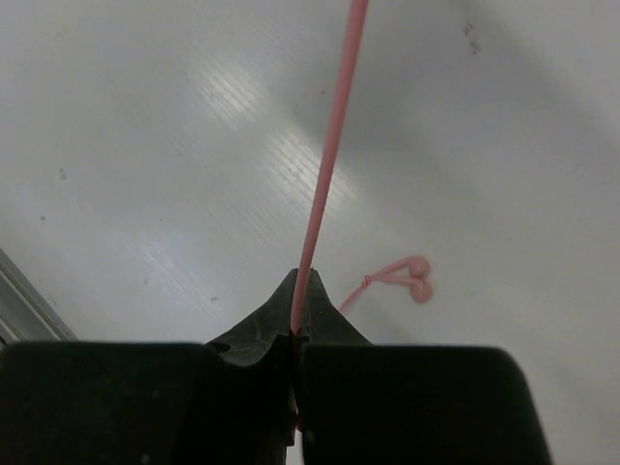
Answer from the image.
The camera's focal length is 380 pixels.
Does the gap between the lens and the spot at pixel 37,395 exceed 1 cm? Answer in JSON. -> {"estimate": true}
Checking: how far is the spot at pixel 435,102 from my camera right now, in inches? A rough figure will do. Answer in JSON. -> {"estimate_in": 11}
